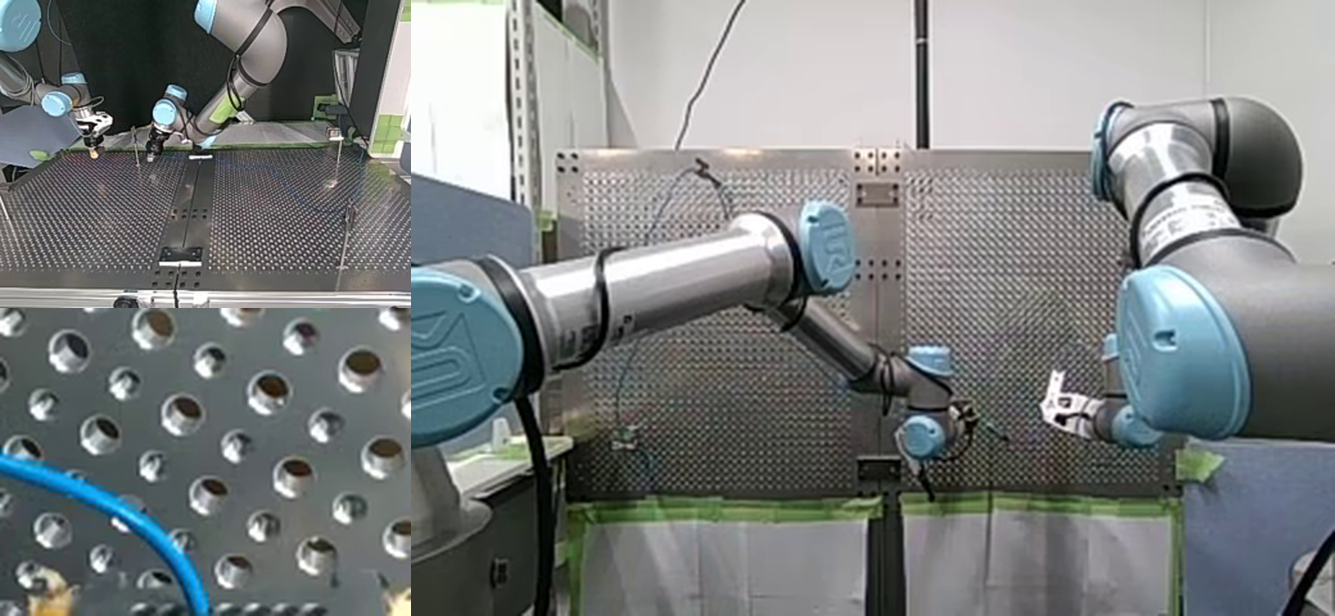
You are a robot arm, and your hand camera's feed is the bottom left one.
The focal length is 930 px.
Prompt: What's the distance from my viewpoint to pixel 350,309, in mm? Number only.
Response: 192

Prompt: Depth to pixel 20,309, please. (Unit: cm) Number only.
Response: 21

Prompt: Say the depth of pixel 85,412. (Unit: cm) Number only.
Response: 21

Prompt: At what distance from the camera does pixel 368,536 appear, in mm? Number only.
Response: 210

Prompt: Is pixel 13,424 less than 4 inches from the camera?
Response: no

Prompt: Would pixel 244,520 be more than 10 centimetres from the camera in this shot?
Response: yes

